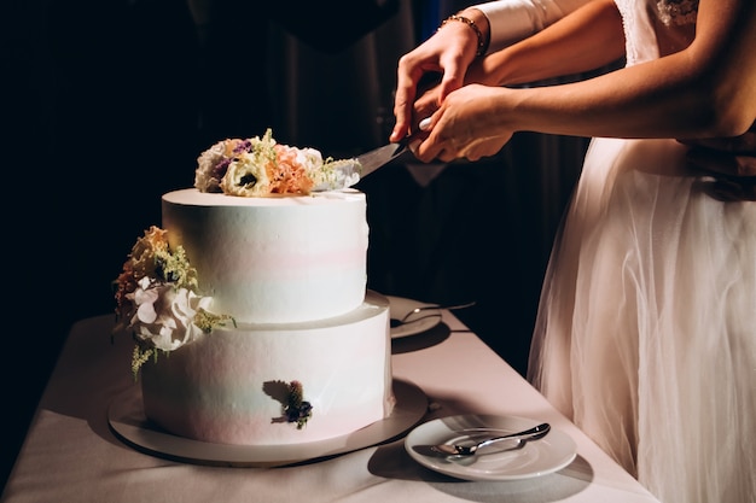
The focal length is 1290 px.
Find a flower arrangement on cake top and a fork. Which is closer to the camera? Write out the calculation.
Flower arrangement on cake top: pixel (271, 169), depth ≈ 146.7 cm
Fork: pixel (492, 440), depth ≈ 132.1 cm
Compare the depths: 132.1 < 146.7
Answer: fork
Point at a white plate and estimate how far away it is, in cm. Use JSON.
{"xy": [257, 455], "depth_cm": 136.0}
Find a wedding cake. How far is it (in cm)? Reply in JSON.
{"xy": [259, 302], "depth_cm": 142.4}
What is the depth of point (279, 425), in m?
1.42
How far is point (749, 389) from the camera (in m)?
1.41
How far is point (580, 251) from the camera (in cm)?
158.0
